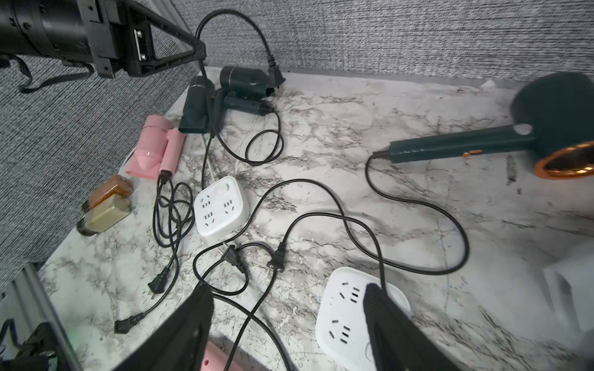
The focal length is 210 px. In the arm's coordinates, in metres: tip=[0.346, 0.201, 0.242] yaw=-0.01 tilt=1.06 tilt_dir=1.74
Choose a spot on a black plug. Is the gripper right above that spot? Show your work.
Black plug: pixel (122, 326)
Going straight down, the gripper lands at: (338, 314)
Error right in the image ≈ -0.366 m
Error up in the image ≈ -0.018 m
Image right, in the arm's axes = (cos(yaw), sin(yaw)) = (cos(-0.01), sin(-0.01)) = (1.000, -0.010)
Image up, in the arm's axes = (-sin(yaw), cos(yaw)) = (0.010, 1.000)
Move = error right · image right + error up · image up = -0.366 · (1.000, -0.010) + (-0.018) · (0.010, 1.000) = (-0.366, -0.014) m
Goal = tip + move = (0.346, 0.201) + (-0.366, -0.014) = (-0.020, 0.187) m
Length of the move = √((-0.366)² + (-0.014)²) = 0.366 m
Lined up (within 0.02 m)? 0.366 ≥ 0.02, so no
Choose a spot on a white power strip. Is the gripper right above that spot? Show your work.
White power strip: pixel (221, 206)
Going straight down, the gripper lands at: (338, 314)
Error right in the image ≈ -0.199 m
Error up in the image ≈ 0.162 m
Image right, in the arm's axes = (cos(yaw), sin(yaw)) = (cos(-0.01), sin(-0.01)) = (1.000, -0.010)
Image up, in the arm's axes = (-sin(yaw), cos(yaw)) = (0.010, 1.000)
Move = error right · image right + error up · image up = -0.199 · (1.000, -0.010) + 0.162 · (0.010, 1.000) = (-0.197, 0.164) m
Goal = tip + move = (0.346, 0.201) + (-0.197, 0.164) = (0.149, 0.365) m
Length of the move = √((-0.197)² + 0.164²) = 0.256 m
Lined up (within 0.02 m)? 0.256 ≥ 0.02, so no
